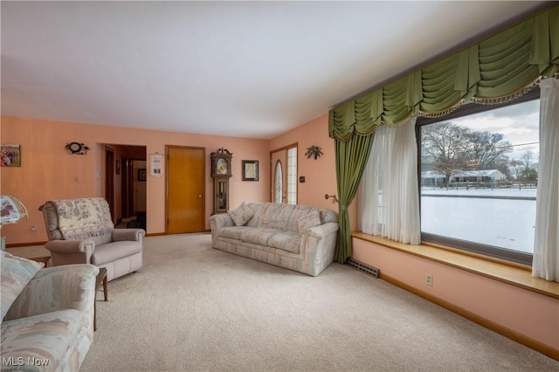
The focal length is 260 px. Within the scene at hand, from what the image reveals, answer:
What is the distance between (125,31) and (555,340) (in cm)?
397

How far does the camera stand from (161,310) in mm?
2508

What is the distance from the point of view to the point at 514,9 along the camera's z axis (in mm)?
1868

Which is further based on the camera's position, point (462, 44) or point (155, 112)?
point (155, 112)

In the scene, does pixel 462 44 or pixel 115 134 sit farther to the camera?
pixel 115 134

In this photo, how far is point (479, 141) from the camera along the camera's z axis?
8.77ft

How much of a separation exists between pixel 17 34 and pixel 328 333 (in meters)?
3.59

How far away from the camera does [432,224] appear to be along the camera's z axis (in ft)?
10.3

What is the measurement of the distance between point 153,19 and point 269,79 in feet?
4.59

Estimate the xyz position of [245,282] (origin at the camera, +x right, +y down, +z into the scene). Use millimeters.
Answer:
(-421, 1209, 3230)

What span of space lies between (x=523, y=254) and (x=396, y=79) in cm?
214

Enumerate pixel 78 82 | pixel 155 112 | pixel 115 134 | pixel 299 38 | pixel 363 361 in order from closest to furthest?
pixel 363 361 → pixel 299 38 → pixel 78 82 → pixel 155 112 → pixel 115 134

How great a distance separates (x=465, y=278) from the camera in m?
2.37

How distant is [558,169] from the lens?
1.95m

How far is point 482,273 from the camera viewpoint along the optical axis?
222 centimetres

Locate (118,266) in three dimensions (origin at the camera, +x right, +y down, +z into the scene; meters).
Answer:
(-2.01, 1.01, 3.21)

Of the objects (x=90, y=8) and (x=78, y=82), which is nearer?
(x=90, y=8)

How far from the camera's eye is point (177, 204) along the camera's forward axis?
20.4ft

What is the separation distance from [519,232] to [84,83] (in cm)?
496

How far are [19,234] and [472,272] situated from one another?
719 centimetres

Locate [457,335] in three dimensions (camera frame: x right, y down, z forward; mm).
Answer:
(1439, 1213, 2088)

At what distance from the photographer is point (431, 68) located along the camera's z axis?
259cm

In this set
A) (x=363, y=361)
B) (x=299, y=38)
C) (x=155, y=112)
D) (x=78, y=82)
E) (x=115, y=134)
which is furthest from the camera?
(x=115, y=134)
